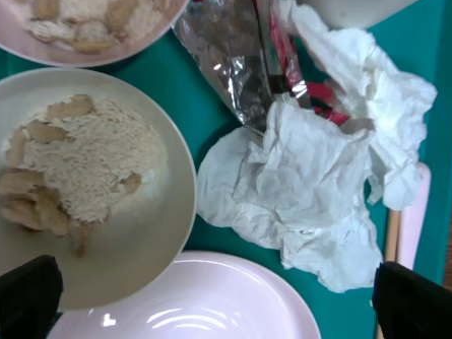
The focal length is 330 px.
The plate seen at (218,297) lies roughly 14.4 cm from the fingertips.
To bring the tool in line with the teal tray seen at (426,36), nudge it right.
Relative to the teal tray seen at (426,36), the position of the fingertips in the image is lower.
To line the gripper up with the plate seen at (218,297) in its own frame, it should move 0.1 cm right and 11.3 cm down.
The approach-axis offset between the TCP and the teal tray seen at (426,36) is 16.3 cm.
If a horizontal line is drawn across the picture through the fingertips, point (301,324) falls below it.
